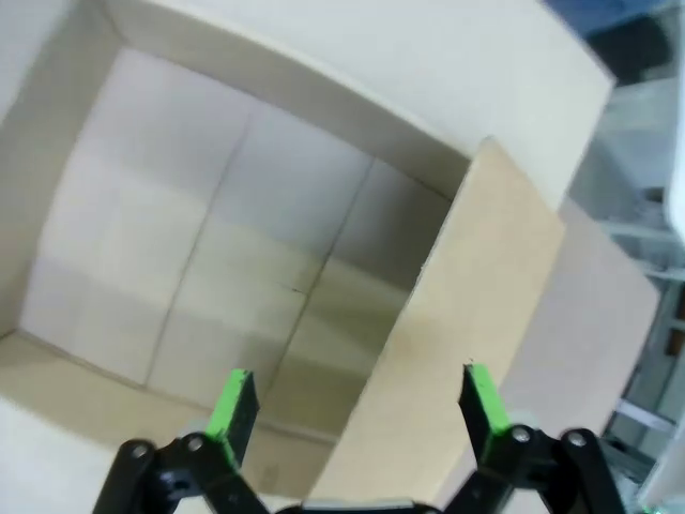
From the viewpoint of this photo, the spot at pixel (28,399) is 17.9 cm away.
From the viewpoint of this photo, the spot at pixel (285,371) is 31.0 cm away.
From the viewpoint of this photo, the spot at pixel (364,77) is 20.0 cm away.
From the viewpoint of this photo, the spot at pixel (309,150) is 29.2 cm away.
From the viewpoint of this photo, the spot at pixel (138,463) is 8.4 cm away.
